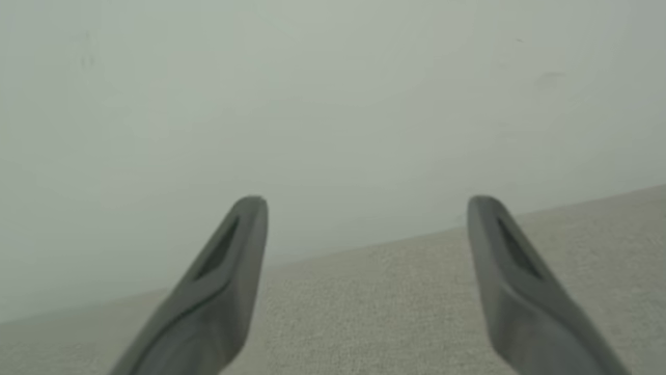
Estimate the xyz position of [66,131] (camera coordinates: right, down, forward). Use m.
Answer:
(-0.367, -0.078, 0.720)

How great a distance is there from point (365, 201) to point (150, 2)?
0.365m

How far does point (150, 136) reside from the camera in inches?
27.51

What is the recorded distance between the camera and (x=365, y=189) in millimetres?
680

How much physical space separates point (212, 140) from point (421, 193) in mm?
288

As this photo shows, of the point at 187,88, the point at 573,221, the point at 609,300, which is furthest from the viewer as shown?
the point at 187,88

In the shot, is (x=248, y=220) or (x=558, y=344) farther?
(x=248, y=220)

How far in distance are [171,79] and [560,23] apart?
1.565 feet

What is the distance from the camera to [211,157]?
2.284ft

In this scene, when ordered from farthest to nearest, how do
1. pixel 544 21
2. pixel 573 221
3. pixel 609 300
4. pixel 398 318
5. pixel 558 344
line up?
pixel 544 21 → pixel 573 221 → pixel 398 318 → pixel 609 300 → pixel 558 344

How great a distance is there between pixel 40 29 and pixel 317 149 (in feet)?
1.269

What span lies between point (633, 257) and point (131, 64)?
0.604 m

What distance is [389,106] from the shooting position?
62.7cm

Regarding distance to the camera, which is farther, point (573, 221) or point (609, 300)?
point (573, 221)

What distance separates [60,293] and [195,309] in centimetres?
88.9

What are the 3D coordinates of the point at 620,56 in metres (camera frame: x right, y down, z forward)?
(0.330, -0.150, 0.556)

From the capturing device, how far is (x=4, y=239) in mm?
822

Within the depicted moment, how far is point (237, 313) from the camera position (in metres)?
0.086

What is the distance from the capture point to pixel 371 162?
2.171 feet

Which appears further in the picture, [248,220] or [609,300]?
[609,300]

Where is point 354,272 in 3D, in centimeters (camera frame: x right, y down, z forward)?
(2.0, 7.6, 45.8)

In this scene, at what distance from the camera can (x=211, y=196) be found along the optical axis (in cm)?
72.1

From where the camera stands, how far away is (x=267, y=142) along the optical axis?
2.209 ft
